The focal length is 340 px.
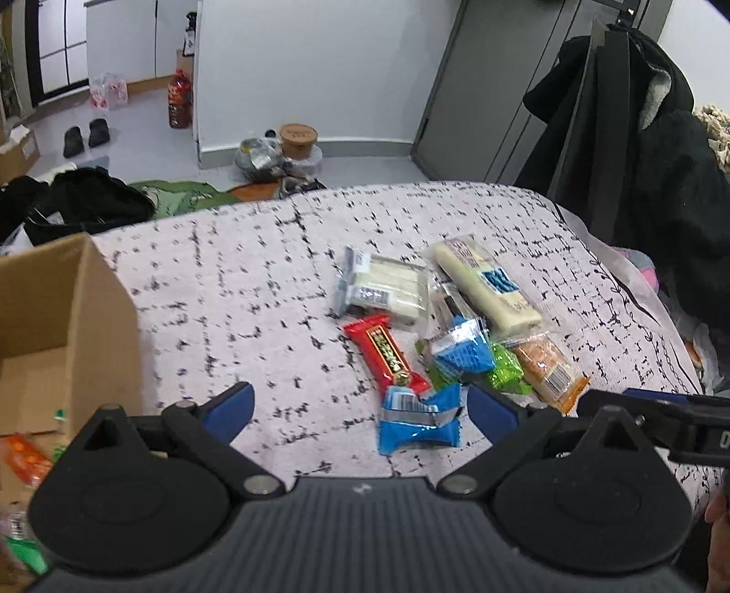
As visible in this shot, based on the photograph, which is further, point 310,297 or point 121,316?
point 310,297

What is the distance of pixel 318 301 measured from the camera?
0.890ft

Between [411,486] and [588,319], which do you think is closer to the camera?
[411,486]

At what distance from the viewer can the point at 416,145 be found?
4.655ft

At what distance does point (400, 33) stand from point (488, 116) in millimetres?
466

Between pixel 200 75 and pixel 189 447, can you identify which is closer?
pixel 189 447

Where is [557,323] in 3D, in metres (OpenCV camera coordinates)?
(0.188, 0.018, 0.287)

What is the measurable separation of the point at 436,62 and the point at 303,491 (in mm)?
1510

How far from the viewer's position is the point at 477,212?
0.368 metres

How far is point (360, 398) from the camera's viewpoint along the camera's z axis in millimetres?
229

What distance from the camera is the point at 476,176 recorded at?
1.151m

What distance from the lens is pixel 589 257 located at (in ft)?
1.177

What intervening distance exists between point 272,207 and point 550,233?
1.124 feet

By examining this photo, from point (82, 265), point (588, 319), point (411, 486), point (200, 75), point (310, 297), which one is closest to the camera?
point (411, 486)

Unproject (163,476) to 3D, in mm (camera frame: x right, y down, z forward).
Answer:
(-41, 35, 54)

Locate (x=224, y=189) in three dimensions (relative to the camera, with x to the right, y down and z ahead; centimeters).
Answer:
(-47.7, -40.1, 106.5)

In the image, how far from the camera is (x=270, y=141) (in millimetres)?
1057

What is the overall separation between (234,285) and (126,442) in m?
0.218

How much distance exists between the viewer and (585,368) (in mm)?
266

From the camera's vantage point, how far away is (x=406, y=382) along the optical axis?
226 millimetres

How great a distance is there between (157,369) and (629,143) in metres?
0.567

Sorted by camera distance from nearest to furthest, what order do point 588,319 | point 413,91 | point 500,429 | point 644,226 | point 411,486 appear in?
point 411,486 < point 500,429 < point 588,319 < point 644,226 < point 413,91

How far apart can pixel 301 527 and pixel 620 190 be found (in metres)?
0.488
